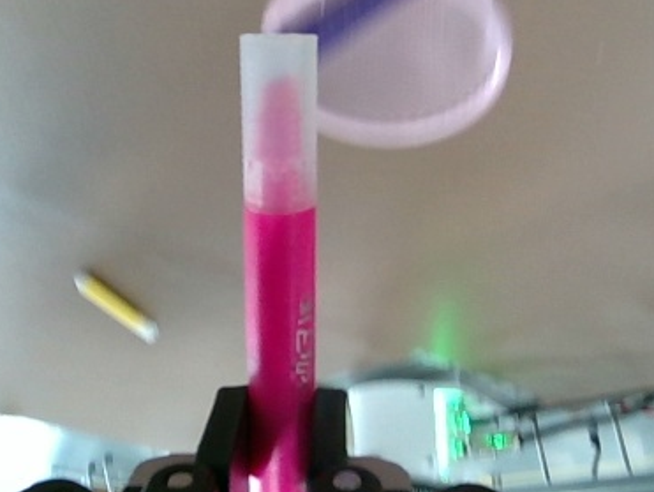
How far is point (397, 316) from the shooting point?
68.5cm

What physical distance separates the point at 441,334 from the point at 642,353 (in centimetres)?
21.1

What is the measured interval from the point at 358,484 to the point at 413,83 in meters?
0.186

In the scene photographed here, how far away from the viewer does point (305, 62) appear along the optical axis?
127 millimetres

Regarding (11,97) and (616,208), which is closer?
(11,97)

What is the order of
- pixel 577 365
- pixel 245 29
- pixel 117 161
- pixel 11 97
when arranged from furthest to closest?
pixel 577 365
pixel 117 161
pixel 11 97
pixel 245 29

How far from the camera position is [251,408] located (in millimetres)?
150

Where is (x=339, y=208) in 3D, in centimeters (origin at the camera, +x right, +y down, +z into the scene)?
(0.9, -2.8, 51.4)

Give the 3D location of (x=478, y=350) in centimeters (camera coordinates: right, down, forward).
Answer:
(16.3, 11.0, 74.4)

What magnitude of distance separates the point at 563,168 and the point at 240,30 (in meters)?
0.231

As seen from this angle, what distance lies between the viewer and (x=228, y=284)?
650 mm

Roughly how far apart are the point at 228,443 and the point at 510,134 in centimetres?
33.2

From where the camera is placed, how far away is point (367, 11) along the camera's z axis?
0.250 m

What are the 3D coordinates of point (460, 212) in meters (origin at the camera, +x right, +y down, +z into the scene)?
(0.099, -0.025, 0.506)

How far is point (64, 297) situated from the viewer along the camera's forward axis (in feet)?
2.338

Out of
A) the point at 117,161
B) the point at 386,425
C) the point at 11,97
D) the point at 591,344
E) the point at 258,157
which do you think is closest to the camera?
the point at 258,157

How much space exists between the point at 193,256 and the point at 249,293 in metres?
0.475

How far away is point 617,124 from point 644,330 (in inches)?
13.09

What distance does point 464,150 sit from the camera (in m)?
0.440

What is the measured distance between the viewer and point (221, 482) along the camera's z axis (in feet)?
0.427

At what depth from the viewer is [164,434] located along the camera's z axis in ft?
3.968

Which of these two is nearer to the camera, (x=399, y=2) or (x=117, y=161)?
(x=399, y=2)
